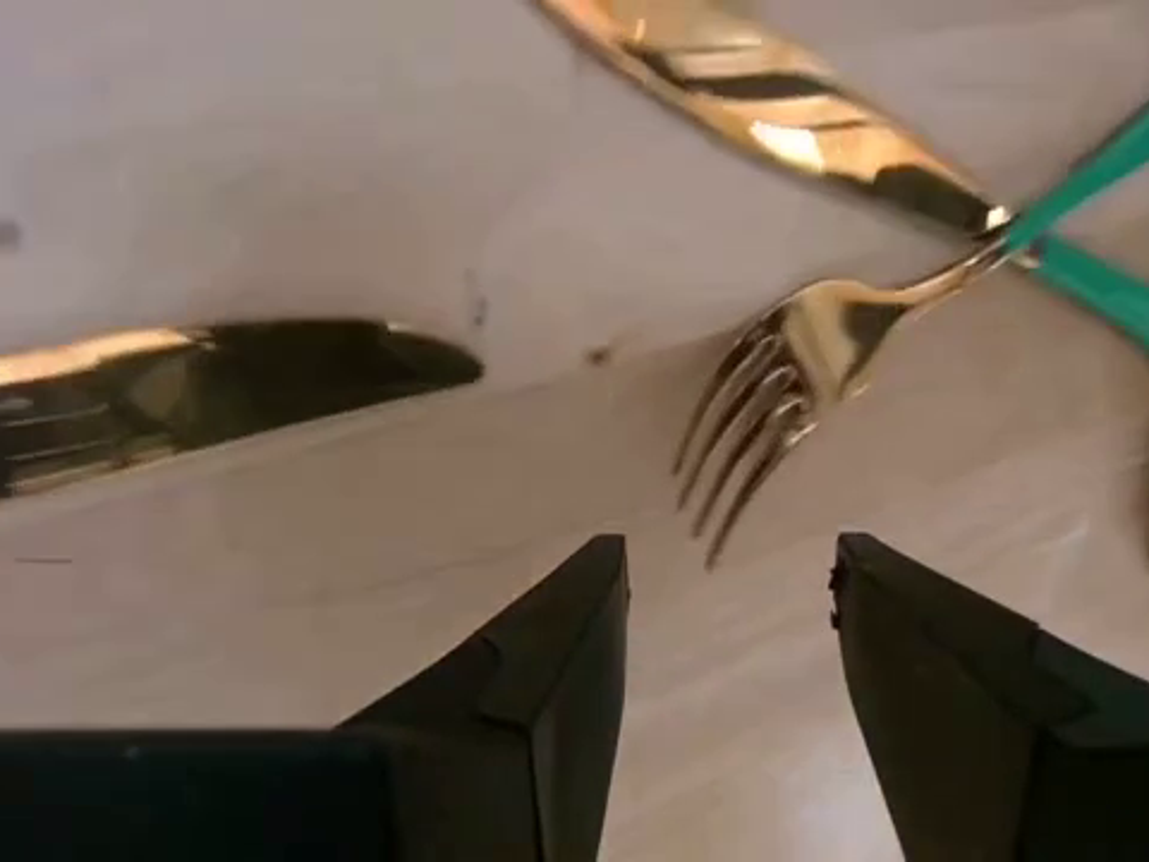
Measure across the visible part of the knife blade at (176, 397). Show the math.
Actual span: about 1.8 cm
Opposite edges: (164, 329), (186, 451)
Span in the image = sqrt((186 - 164)^2 + (451 - 329)^2) = 124 px
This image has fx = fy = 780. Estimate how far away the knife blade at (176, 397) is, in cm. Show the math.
Depth = focal length * actual span / span in the image = 780 * 1.8 / 124 = 11.3 cm
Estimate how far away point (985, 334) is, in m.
0.173
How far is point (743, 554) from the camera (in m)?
0.159
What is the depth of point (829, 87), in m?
0.142
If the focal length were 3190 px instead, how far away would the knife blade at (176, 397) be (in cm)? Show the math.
Depth = focal length * actual span / span in the image = 3190 * 1.8 / 124 = 46.3 cm
